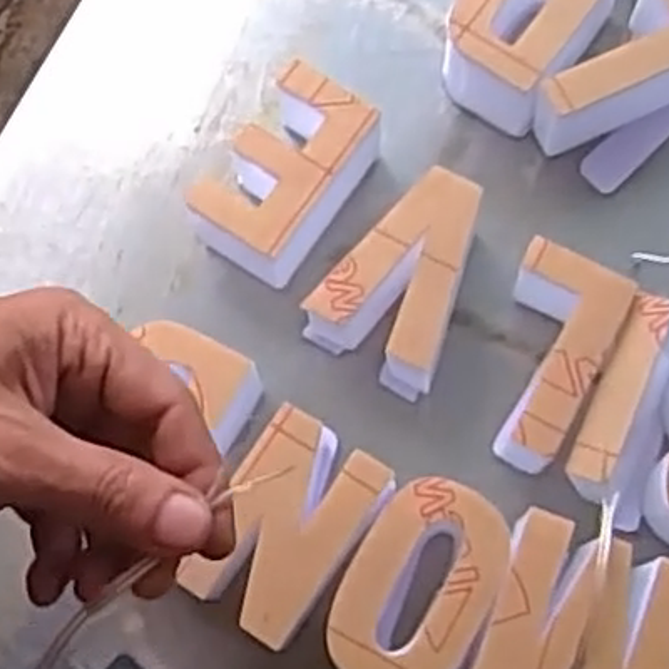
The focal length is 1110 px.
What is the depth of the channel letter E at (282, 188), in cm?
49.7
